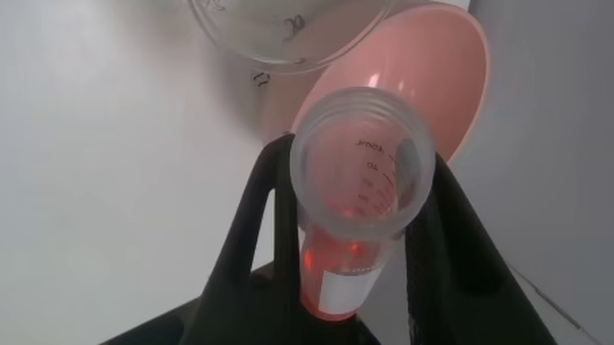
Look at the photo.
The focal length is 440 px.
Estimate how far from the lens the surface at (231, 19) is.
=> It's 23.9 cm away.
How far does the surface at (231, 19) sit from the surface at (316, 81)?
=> I'd say 7.1 cm.
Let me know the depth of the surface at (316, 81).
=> Approximately 20.3 cm.
